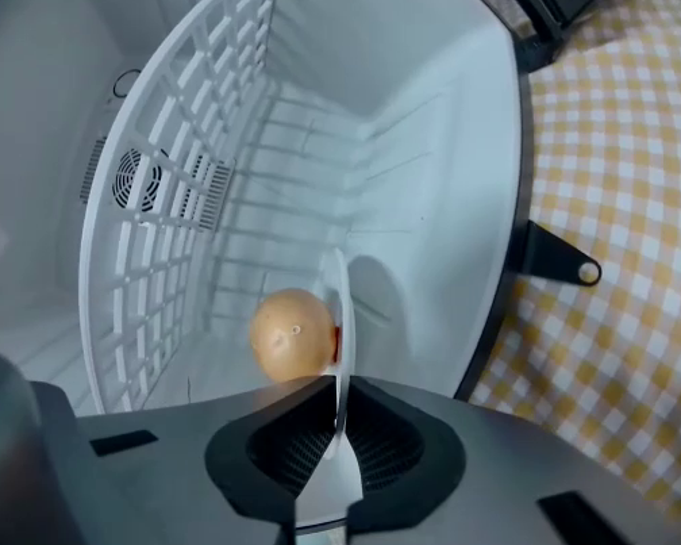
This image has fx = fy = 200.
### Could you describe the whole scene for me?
A gripper is reaching into an open white cooler or small fridge with a white grid divider and vents inside. A round orange item sits near the gripper's tips, beside a thin white piece. On the right, a yellow and white checkered cloth lies outside the cooler.

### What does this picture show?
It shows a gripper reaching into an open white cooler or small fridge that has a round orange item inside.

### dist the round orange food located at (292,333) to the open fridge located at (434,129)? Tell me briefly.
Straight line: 0.187 m.

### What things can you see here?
Gripper, white cooler or fridge, grid divider, round orange item, thin white piece, checkered cloth

